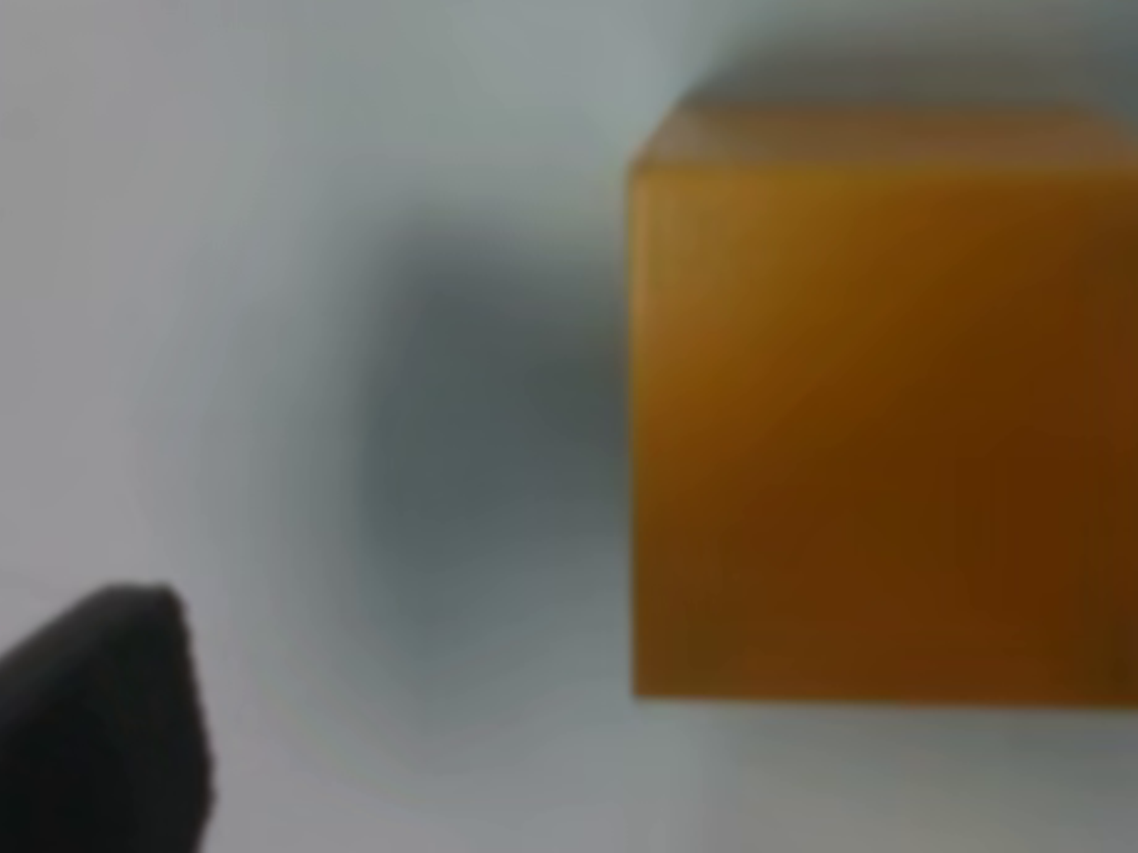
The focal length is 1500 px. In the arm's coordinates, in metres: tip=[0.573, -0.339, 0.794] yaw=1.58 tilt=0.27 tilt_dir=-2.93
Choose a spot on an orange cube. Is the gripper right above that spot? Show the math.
Orange cube: pixel (906, 409)
Spot straight below the gripper: (778, 636)
Offset right in the image: about 0.009 m
Offset up in the image: about 0.021 m
Image right, in the arm's axes = (cos(yaw), sin(yaw)) = (cos(1.58), sin(1.58)) = (-0.009, 1.000)
Image up, in the arm's axes = (-sin(yaw), cos(yaw)) = (-1.000, -0.009)
Move = offset right * image right + offset up * image up = 0.009 * (-0.009, 1.000) + 0.021 * (-1.000, -0.009) = (-0.021, 0.009) m
Goal = tip + move = (0.573, -0.339) + (-0.021, 0.009) = (0.552, -0.330) m
Length of the move = sqrt((-0.021)^2 + 0.009^2) = 0.023 m
Lined up (within 0.02 m)? 0.023 >= 0.02, so no
